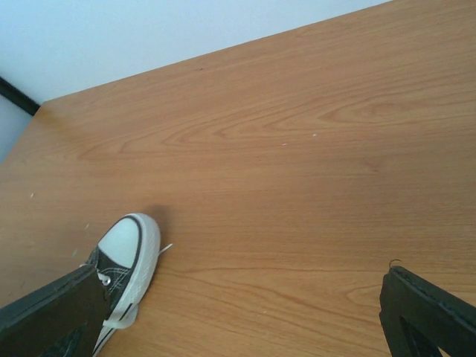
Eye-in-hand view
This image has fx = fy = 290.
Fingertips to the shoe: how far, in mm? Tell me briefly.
Around 246 mm, I'd say.
